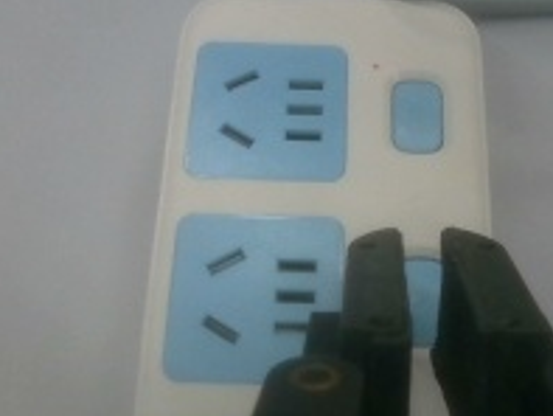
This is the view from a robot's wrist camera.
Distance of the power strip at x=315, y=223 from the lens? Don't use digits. thirteen centimetres
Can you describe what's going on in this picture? A white power strip with light blue socket panels and matching blue buttons lies on a plain, pale surface. The dark jaws of a gripper reach in from the lower right, with one of the buttons visible between them. The image is a little soft and hazy.
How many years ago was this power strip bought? The photo can't show when it was bought, so I can't tell.
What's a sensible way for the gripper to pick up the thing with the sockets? Grip its outer sides, avoiding the slots.
